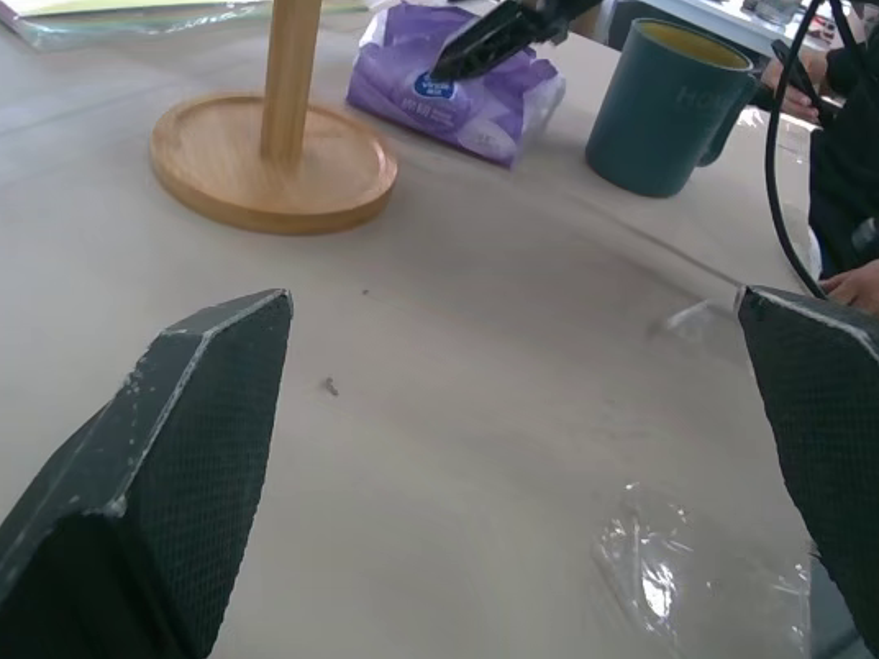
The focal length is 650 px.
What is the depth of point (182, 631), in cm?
6.4
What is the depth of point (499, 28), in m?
0.354
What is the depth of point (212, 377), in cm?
7.2
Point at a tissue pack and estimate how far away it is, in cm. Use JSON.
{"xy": [450, 90], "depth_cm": 38.4}
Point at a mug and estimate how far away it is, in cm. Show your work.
Location: (666, 105)
Edges: (640, 196), (702, 33)
Apparent size = sqrt((702 - 640)^2 + (196 - 33)^2) = 174 px
Actual size ≈ 11.3 cm
Distance from the camera = focal length * actual size / apparent size = 650 * 11.3 / 174 = 42.2 cm
